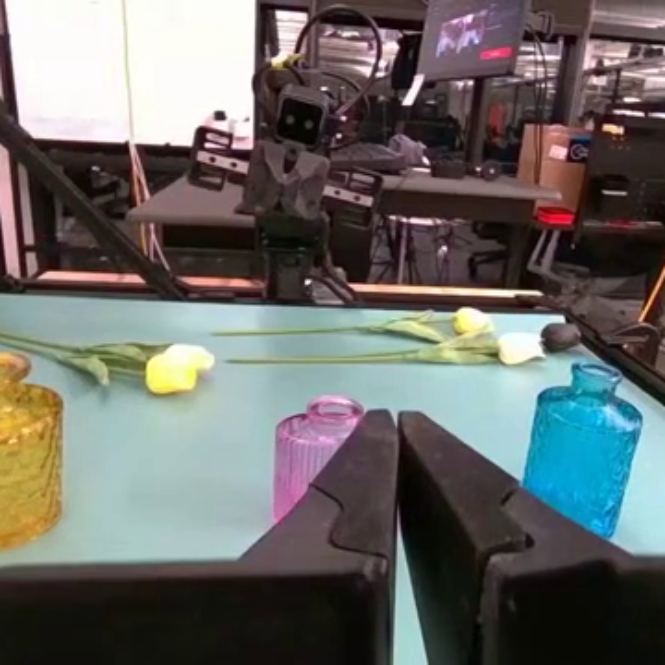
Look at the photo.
[request] Would moving the gripper 90 cm in its pointing direction leave it still before the yellow tulip at x=172, y=372?
Options: Yes | No
[reply] No
[request] How far is it from the fingertips to the blue vase at x=586, y=431?
Options: 54 cm | 28 cm
[reply] 28 cm
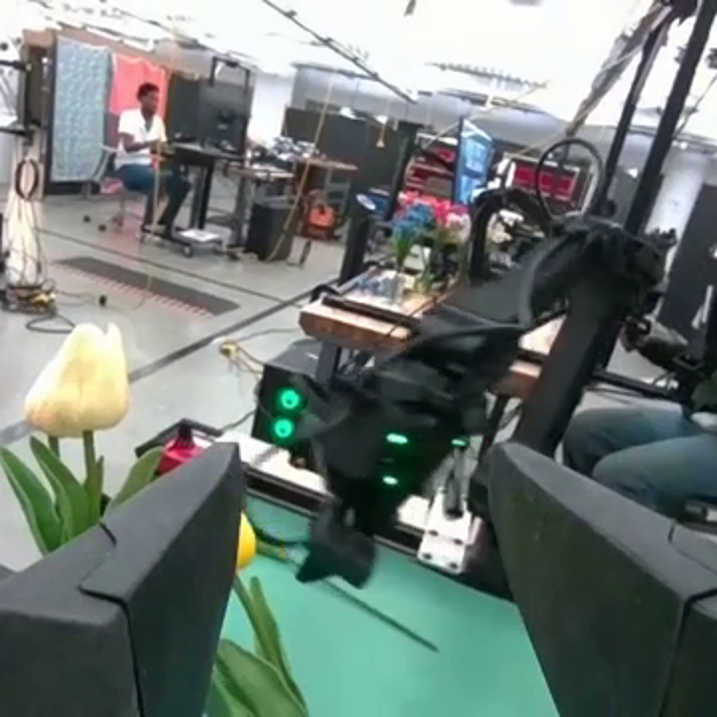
[request] Would moving the gripper 9.1 cm in its pointing direction leave it still before the yellow tulip at x=78, y=397?
Options: No | Yes
[reply] Yes
[request] How far is it from the fingertips to the long green leaf at x=28, y=490?
Options: 25 cm | 43 cm | 75 cm | 15 cm
[reply] 25 cm
